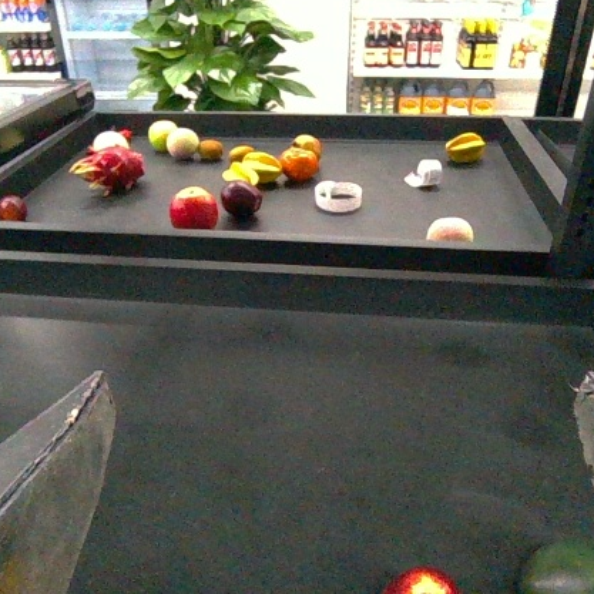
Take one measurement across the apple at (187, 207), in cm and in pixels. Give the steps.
Actual size ≈ 8.9 cm
Edge pixels: (170, 207), (217, 207)
Size in the image = 217 - 170 = 47 px
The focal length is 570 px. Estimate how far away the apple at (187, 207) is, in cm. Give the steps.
Distance from the camera = focal length × actual size / size in the image = 570 × 8.9 / 47 = 107.9 cm
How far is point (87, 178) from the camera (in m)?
1.224
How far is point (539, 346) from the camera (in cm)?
79.8
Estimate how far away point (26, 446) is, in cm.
8.0
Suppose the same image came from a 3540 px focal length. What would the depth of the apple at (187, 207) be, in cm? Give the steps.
Distance from the camera = focal length × actual size / size in the image = 3540 × 8.9 / 47 = 670.3 cm
